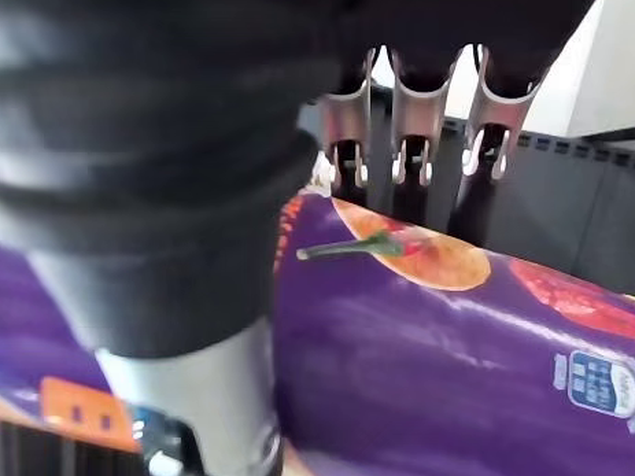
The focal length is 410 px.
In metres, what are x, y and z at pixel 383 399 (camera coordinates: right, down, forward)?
(0.013, 0.033, 0.083)

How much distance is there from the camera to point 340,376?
0.277 feet

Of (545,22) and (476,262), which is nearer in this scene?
(545,22)

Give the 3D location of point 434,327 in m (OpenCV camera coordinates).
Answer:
(0.025, 0.019, 0.086)

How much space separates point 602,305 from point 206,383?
0.09m

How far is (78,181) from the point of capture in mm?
48

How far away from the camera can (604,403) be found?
79 millimetres

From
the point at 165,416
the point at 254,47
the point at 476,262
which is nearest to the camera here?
the point at 254,47

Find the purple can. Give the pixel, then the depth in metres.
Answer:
(502,398), 0.080 metres

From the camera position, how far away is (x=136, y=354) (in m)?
0.06

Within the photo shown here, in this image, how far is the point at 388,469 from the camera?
3.22 inches

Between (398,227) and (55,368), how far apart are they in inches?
3.01

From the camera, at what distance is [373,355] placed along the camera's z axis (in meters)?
0.09

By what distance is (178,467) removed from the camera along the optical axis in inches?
2.80

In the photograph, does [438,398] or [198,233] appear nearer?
[198,233]

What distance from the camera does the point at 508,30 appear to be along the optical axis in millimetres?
72

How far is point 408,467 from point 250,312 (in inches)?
1.81

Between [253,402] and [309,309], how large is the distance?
22mm
